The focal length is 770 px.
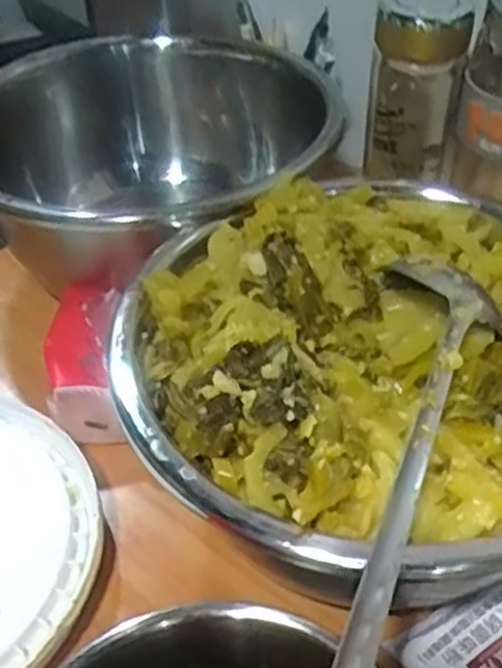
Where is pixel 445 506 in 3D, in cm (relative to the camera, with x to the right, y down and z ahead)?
(8.1, 7.2, 31.6)

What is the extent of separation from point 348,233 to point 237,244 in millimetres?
59

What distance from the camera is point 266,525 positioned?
12.01 inches

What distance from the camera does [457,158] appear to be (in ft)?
1.784

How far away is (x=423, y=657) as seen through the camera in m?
0.353

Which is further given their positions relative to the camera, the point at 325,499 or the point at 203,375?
the point at 203,375

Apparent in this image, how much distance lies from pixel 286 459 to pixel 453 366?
3.55 inches

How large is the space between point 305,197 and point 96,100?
0.730 feet

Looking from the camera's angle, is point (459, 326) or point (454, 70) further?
point (454, 70)

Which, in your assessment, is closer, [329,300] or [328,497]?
[328,497]

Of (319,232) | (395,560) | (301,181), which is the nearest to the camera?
(395,560)

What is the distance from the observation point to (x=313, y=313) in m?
0.377

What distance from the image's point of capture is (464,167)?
0.546 m

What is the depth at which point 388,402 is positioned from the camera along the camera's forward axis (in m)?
0.365

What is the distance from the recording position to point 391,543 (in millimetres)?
289

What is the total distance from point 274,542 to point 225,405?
0.065 m

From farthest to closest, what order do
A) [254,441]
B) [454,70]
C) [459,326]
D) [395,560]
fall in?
[454,70]
[459,326]
[254,441]
[395,560]

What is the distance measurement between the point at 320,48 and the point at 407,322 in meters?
0.303

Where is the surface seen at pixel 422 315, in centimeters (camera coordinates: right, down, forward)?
(8.7, -0.9, 39.1)

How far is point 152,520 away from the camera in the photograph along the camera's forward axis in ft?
1.444

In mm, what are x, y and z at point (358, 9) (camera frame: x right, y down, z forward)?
(86, -257, 631)

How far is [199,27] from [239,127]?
0.137m

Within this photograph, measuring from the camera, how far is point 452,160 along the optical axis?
0.552 m
